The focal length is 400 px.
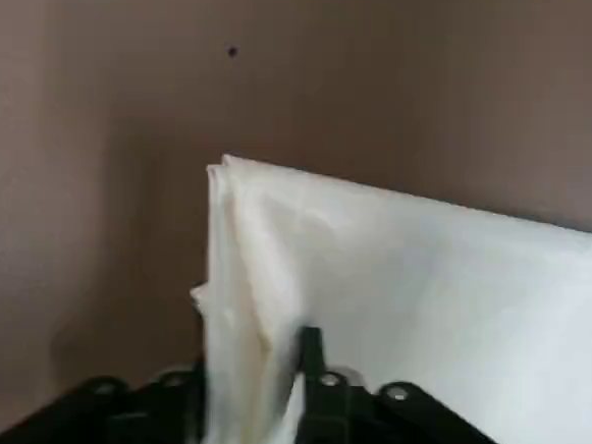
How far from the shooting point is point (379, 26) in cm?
17.2

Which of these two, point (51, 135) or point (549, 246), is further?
point (549, 246)

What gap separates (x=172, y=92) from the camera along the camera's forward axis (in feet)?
0.455

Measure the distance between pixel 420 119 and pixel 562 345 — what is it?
13.4 centimetres

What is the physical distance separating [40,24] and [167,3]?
41 millimetres

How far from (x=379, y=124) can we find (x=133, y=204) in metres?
0.108

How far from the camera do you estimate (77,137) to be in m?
0.128

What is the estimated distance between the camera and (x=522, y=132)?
8.40 inches

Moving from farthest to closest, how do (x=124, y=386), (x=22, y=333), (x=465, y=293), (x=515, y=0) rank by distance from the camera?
1. (x=515, y=0)
2. (x=465, y=293)
3. (x=22, y=333)
4. (x=124, y=386)

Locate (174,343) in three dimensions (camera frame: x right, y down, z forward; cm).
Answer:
(-4.5, 4.5, 14.6)

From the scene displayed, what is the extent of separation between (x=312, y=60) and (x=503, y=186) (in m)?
0.125

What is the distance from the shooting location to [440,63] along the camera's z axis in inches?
7.36

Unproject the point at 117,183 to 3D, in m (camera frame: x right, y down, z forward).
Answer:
(-0.061, -0.013, 0.134)

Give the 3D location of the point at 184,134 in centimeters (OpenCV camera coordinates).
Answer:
(-4.0, -3.1, 14.1)

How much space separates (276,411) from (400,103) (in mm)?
138

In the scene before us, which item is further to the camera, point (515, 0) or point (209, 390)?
point (515, 0)

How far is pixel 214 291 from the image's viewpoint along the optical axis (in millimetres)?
137

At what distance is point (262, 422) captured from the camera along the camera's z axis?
0.438 feet

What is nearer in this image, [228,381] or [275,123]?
[228,381]

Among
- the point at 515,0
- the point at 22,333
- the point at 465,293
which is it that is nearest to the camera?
the point at 22,333

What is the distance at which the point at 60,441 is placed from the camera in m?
0.085

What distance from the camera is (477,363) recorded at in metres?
0.181

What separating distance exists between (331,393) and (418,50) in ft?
0.504
